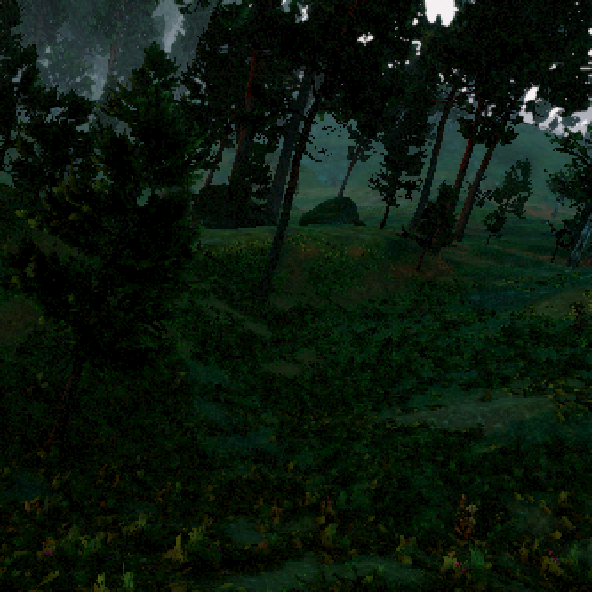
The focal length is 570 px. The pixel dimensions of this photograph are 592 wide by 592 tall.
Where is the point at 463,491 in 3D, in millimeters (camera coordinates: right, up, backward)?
(3529, -4065, -13595)

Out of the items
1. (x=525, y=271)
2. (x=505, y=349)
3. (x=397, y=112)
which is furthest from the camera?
(x=397, y=112)

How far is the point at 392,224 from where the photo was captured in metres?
69.6

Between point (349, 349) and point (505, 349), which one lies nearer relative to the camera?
point (505, 349)

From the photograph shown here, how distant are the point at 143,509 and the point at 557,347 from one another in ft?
59.6

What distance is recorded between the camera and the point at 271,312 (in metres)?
31.2

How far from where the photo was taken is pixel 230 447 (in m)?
16.8

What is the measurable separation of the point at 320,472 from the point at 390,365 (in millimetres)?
9947

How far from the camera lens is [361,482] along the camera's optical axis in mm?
14462

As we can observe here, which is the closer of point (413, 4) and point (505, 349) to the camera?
point (505, 349)

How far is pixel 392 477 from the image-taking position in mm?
14281

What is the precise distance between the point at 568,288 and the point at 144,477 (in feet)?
86.9

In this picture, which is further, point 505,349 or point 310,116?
point 310,116

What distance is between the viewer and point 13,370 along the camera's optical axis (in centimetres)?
1599

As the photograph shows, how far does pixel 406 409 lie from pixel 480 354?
6.52 m

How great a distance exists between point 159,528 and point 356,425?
9.22m

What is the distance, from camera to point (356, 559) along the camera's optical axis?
9.56 metres

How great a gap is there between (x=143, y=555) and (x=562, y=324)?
22601 millimetres

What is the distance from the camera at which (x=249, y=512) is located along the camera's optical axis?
12814 mm

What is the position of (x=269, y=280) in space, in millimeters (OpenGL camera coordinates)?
(-1637, 1102, -33014)

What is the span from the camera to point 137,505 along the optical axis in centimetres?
1262

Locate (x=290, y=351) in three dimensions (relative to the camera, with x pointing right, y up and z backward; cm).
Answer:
(-35, -226, -2621)

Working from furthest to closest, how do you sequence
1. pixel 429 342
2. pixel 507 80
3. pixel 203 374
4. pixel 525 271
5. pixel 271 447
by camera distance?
pixel 507 80, pixel 525 271, pixel 429 342, pixel 203 374, pixel 271 447
